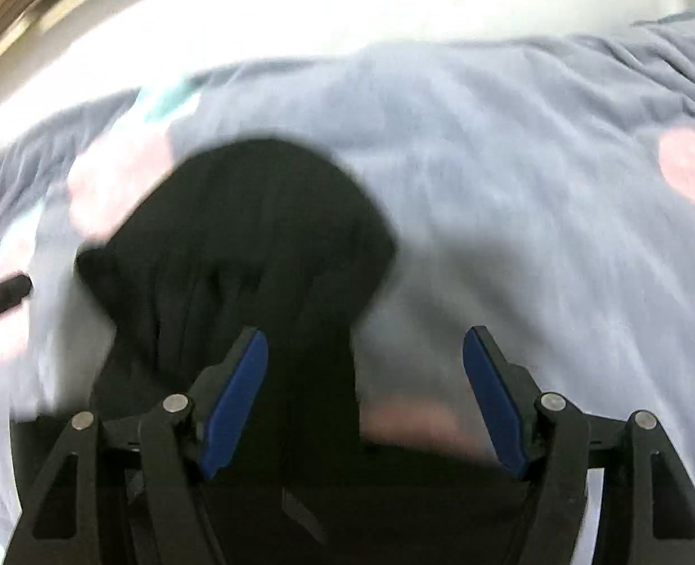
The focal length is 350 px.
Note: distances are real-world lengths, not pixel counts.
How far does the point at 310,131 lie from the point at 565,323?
10.88 inches

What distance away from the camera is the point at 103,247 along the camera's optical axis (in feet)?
0.82

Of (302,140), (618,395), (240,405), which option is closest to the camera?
(240,405)

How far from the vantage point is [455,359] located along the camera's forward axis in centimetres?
22.4

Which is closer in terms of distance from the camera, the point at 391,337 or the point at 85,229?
the point at 391,337

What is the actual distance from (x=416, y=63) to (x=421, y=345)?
0.992ft

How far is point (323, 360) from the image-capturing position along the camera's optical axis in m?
0.21

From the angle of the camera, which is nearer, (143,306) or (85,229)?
(143,306)

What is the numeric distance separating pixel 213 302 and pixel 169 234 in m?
0.07

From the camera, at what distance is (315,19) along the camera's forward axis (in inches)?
12.75

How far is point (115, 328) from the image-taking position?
241mm

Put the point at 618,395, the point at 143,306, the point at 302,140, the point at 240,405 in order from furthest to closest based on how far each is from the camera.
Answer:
1. the point at 302,140
2. the point at 143,306
3. the point at 618,395
4. the point at 240,405

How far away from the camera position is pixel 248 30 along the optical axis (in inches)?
12.92

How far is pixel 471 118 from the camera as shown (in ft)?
0.93

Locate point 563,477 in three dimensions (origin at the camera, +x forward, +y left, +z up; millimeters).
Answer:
(50, -41, -40)

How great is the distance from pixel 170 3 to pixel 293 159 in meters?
0.29

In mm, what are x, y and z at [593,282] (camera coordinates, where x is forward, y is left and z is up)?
(212, -184, -4)

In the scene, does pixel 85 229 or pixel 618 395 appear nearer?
pixel 618 395

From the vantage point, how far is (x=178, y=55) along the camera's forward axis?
0.34m

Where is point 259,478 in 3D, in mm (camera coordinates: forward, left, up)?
(186, 56, -123)

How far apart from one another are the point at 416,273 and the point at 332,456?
14.3 centimetres

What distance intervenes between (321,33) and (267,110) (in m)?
0.14

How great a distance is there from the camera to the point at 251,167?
0.26 metres
